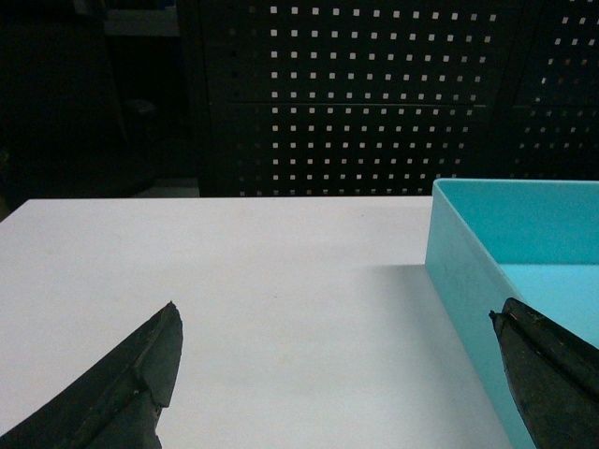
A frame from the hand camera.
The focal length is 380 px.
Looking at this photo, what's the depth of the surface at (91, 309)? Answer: 36.9 centimetres.
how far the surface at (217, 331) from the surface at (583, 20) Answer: 84.2 centimetres.
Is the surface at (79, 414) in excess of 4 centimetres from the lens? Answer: Yep.
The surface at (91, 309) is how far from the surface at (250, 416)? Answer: 20.3 centimetres.
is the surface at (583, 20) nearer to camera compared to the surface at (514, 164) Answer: Yep.
